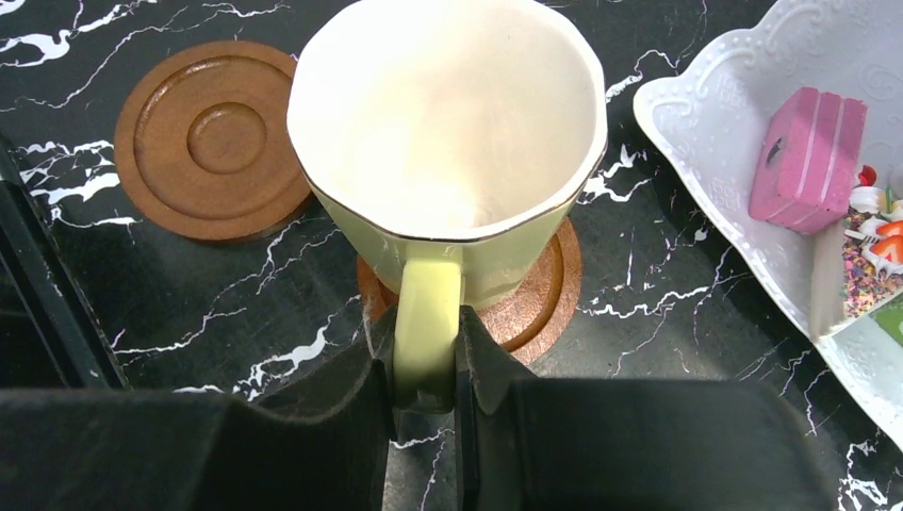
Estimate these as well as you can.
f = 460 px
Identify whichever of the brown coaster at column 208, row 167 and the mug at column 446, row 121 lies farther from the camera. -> The brown coaster.
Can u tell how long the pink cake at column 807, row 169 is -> Approximately 2.8 in.
